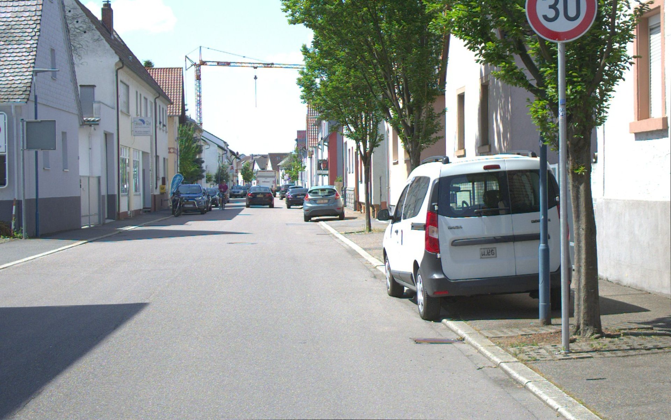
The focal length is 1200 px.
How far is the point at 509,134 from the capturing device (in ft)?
78.7

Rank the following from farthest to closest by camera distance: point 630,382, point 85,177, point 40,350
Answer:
1. point 85,177
2. point 40,350
3. point 630,382

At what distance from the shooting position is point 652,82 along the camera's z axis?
15.2 meters

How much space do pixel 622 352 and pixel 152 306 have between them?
6700 millimetres

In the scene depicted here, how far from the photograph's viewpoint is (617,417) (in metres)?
7.64

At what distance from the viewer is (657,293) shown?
15.0 m

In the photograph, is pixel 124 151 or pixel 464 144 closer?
pixel 464 144

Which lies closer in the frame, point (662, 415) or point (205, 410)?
point (662, 415)

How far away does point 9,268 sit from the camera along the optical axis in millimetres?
22651

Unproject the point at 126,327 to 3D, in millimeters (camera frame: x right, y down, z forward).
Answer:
(-2207, 1283, 12761)

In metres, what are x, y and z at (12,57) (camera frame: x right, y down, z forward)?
(-9.44, -4.34, 35.26)

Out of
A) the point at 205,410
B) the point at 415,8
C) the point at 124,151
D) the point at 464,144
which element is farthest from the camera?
the point at 124,151

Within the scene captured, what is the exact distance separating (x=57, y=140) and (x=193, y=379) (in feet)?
82.7

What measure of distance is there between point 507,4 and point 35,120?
24825 millimetres

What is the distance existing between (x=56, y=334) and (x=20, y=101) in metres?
22.9

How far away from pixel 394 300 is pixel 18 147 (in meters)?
20.9

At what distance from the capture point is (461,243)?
1298 cm

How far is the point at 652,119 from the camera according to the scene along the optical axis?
15193mm

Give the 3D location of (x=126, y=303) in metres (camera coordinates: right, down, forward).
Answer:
(-2.64, 1.23, 15.29)

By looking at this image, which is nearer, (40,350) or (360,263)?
(40,350)

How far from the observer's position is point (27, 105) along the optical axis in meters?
34.0

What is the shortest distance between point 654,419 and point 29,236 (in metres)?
28.0

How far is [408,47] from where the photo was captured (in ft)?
72.8
